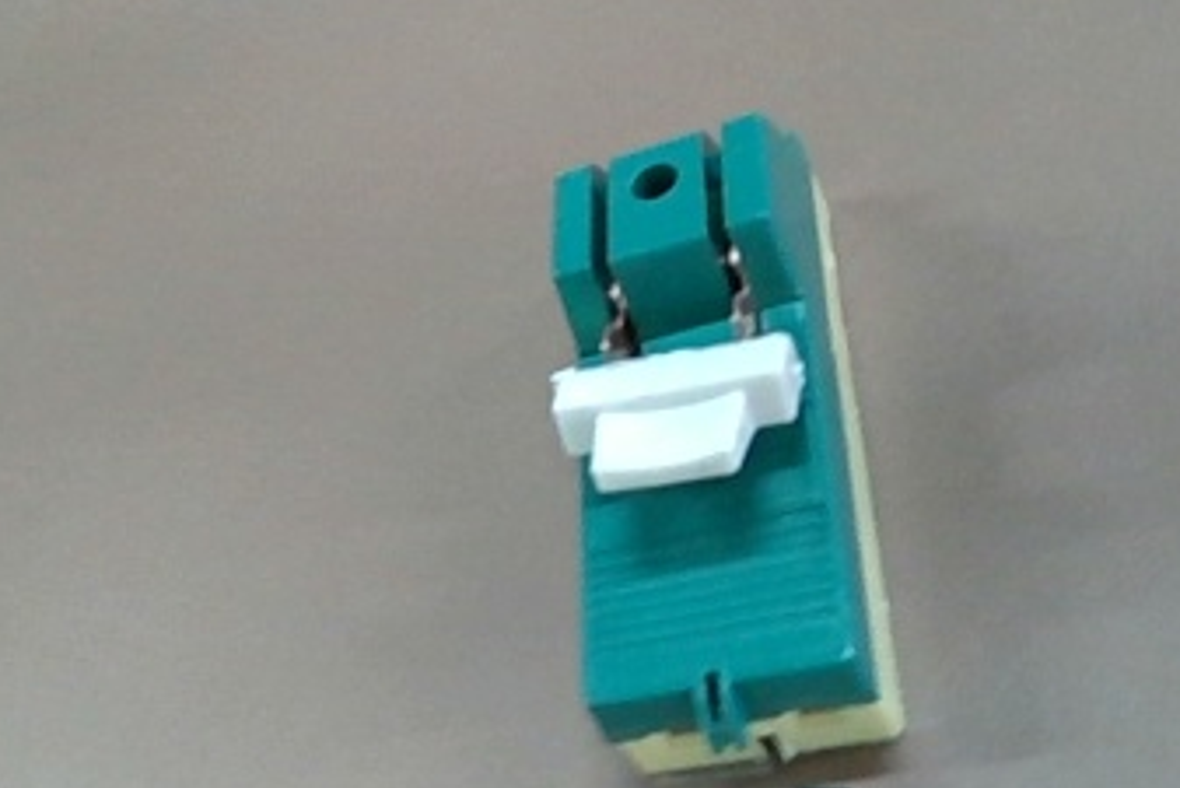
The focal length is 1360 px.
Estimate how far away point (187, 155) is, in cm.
41.6
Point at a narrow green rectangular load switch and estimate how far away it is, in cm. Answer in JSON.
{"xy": [705, 404], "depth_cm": 20.8}
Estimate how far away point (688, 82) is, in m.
0.331
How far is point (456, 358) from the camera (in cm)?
30.9
